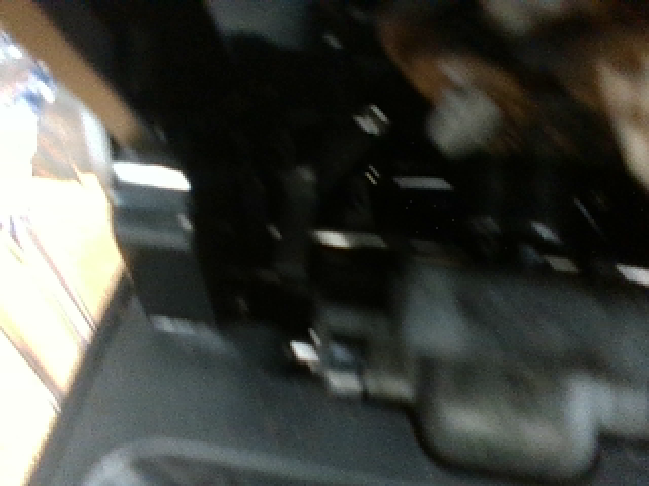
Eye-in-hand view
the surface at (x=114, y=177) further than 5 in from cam no
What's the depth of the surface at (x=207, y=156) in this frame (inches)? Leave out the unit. 3.0
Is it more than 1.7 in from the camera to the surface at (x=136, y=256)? yes
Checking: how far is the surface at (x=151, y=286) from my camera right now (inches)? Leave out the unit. 3.4
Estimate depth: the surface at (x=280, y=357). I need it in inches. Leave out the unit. 3.5
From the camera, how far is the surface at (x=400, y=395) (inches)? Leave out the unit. 3.3
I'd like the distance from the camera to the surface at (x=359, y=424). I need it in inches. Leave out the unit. 3.3
